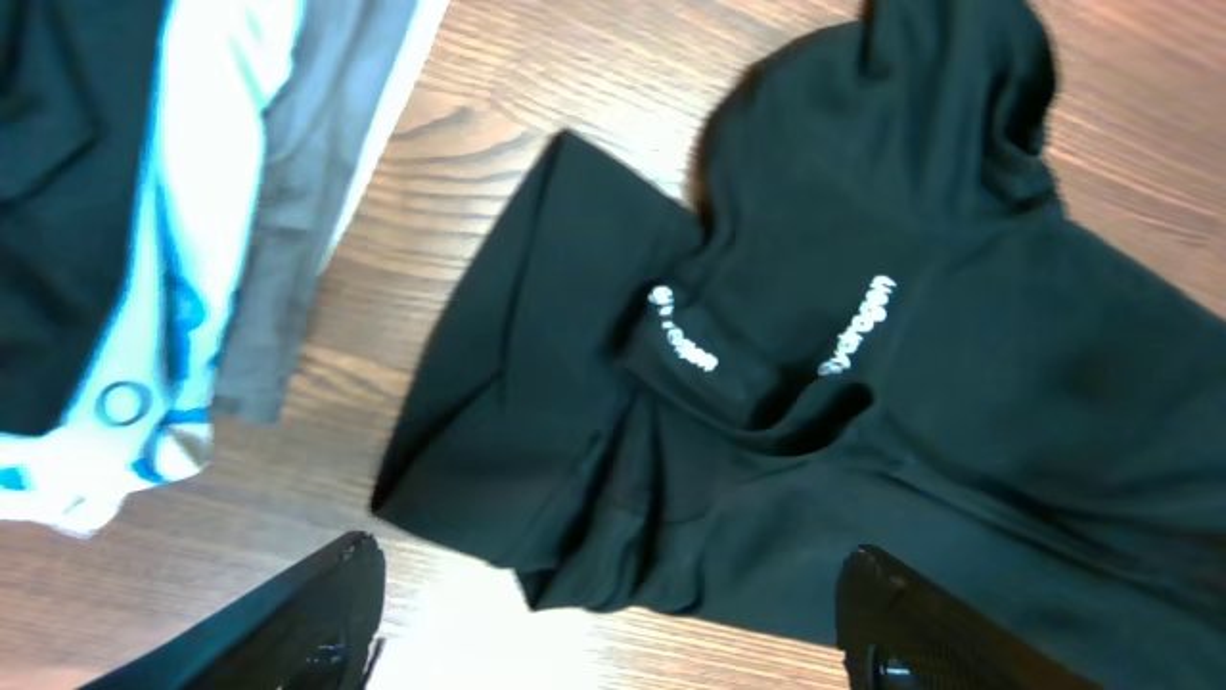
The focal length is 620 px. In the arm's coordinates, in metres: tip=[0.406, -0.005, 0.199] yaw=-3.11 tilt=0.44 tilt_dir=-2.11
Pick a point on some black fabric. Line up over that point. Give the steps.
Black fabric: pixel (79, 46)
Spot straight below the gripper: (508, 381)
Error right in the image: about -0.115 m
Error up in the image: about 0.103 m
Image right, in the arm's axes = (cos(yaw), sin(yaw)) = (cos(-3.11), sin(-3.11)) = (-1.000, -0.032)
Image up, in the arm's axes = (-sin(yaw), cos(yaw)) = (0.032, -1.000)
Move = error right * image right + error up * image up = -0.115 * (-1.000, -0.032) + 0.103 * (0.032, -1.000) = (0.118, -0.099) m
Goal = tip + move = (0.406, -0.005) + (0.118, -0.099) = (0.524, -0.104) m
Distance to move = sqrt(0.118^2 + (-0.099)^2) = 0.154 m
Already lined up (within 0.02 m)? 0.154 >= 0.02, so no
